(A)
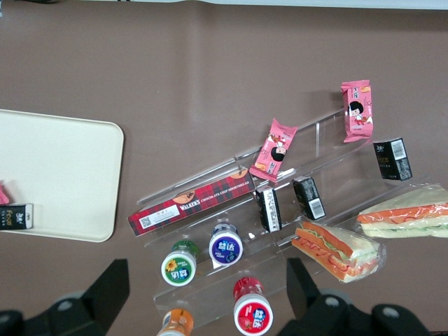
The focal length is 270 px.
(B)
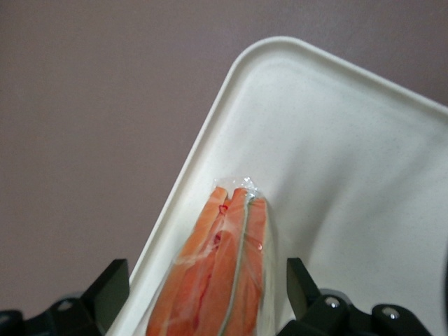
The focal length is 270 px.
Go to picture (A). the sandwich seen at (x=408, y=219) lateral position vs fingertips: Right by 281 millimetres
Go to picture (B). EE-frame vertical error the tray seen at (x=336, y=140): Up by 68 millimetres
